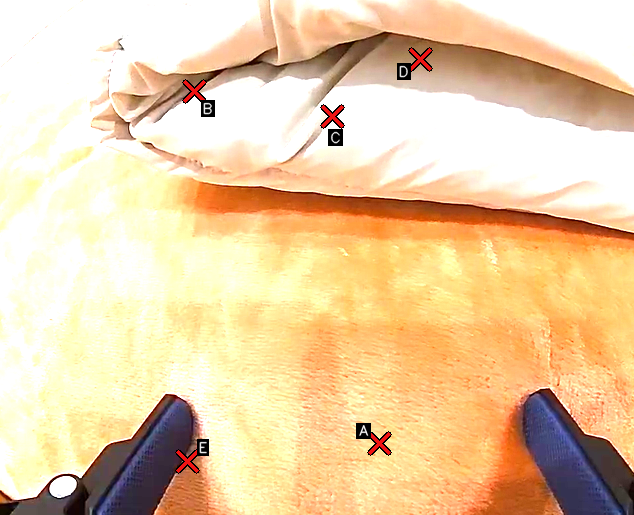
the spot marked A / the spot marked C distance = 8.1 cm.
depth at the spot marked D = 8.9 cm.
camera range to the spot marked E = 9.4 cm.
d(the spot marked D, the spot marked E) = 11.7 cm.
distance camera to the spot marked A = 9.0 cm.
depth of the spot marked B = 9.7 cm.
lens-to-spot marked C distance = 9.8 cm.
